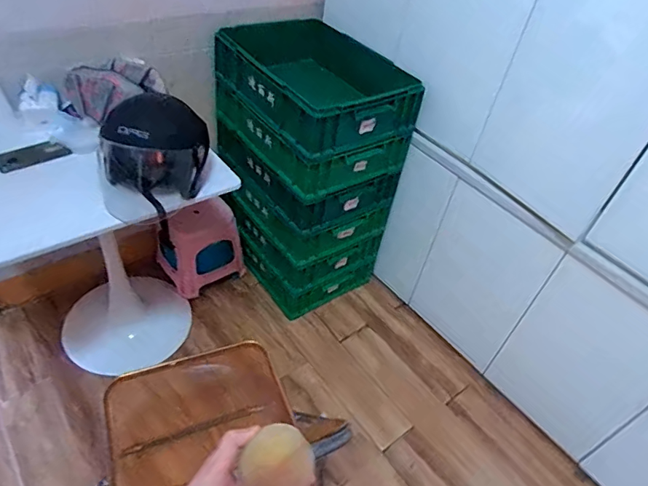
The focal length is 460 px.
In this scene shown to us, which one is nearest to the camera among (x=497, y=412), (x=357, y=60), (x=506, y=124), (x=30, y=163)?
(x=30, y=163)

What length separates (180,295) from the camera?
5.748 ft

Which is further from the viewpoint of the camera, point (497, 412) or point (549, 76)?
point (497, 412)

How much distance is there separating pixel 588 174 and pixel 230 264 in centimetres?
124.2

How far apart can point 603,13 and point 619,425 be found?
43.35 inches

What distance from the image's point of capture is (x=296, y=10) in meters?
1.60

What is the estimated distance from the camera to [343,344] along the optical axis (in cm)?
172.1

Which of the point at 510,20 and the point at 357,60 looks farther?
the point at 357,60

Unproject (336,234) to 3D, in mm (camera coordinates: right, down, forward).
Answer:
(44, -29, 1594)

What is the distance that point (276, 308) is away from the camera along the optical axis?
5.818ft

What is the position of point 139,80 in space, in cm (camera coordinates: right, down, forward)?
(-49.7, -43.8, 124.0)

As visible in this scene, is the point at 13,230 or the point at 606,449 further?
the point at 606,449

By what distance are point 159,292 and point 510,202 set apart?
4.182 ft

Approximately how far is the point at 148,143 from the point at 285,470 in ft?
2.56

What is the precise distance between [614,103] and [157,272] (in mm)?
1517

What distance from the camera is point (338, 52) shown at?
1.81 meters

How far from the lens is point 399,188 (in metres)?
1.65

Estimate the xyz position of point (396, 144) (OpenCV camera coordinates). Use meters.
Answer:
(0.233, -0.317, 1.480)

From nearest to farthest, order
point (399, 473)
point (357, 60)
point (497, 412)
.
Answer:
point (399, 473) → point (497, 412) → point (357, 60)

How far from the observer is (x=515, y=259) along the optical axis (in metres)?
1.44

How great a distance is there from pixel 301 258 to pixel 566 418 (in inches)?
39.08

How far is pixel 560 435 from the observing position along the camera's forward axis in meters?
1.49

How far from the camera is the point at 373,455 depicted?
4.821 feet
